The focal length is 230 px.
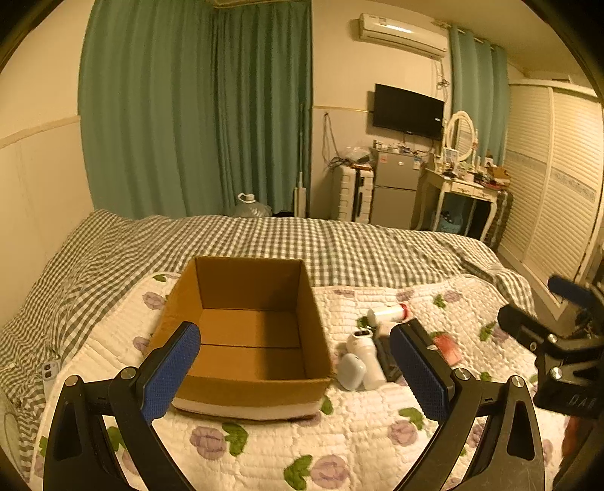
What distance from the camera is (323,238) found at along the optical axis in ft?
1.905

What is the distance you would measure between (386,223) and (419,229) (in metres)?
0.530

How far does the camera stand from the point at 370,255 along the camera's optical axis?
0.535m

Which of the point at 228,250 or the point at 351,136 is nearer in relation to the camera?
the point at 228,250

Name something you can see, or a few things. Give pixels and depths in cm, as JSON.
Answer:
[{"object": "floral quilt", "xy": [340, 446], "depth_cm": 20.4}, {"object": "cardboard box", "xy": [248, 337], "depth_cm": 35.5}]

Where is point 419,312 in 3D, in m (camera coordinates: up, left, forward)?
(-0.111, -0.261, 0.420)

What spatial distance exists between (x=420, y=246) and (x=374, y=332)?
0.348m

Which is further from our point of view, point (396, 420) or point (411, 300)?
point (411, 300)

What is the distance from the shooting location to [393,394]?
0.907 ft

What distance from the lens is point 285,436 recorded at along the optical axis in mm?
214

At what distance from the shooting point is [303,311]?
1.132 feet

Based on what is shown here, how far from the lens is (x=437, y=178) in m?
1.675

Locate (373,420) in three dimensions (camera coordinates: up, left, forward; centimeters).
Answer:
(-20.7, -10.2, 23.2)

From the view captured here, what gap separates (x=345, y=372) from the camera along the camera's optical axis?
301 mm

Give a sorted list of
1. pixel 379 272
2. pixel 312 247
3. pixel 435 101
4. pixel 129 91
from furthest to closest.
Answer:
pixel 435 101
pixel 129 91
pixel 312 247
pixel 379 272

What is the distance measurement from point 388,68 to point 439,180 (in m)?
1.155

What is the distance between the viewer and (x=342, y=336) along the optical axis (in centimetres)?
37.7

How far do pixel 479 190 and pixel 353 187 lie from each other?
4.004 ft
